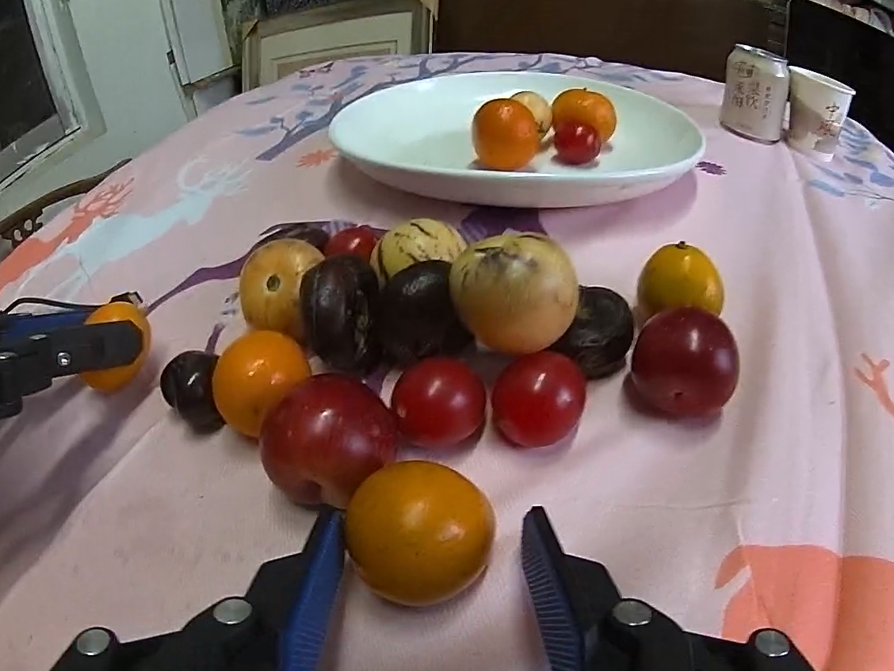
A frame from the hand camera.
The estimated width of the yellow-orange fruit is 1.5 inches.
